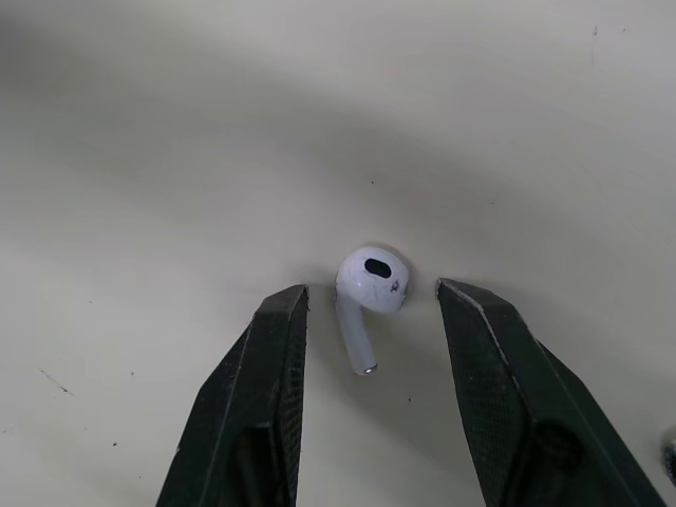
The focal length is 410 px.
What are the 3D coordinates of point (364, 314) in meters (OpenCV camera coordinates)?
(0.006, 0.015, 0.108)

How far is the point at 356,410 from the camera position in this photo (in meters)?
0.11

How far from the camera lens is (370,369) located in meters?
0.11

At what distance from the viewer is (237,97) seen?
11.0cm

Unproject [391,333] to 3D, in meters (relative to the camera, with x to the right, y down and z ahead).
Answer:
(0.013, 0.020, 0.107)

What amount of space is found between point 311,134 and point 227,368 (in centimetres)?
6.5

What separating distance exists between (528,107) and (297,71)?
0.196ft

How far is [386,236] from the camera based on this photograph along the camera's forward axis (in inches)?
4.20

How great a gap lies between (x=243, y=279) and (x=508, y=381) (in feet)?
0.24

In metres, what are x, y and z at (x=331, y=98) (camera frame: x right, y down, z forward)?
(-0.002, -0.041, 0.107)

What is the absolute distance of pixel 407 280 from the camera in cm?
10.6

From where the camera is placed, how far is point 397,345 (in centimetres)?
10.7

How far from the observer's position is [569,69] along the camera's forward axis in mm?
102

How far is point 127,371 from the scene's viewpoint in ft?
0.38

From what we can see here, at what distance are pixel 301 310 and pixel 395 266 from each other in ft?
0.09

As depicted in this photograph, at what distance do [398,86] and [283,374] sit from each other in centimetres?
7.7

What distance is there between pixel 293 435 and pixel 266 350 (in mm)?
16

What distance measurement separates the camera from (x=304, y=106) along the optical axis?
10.8cm
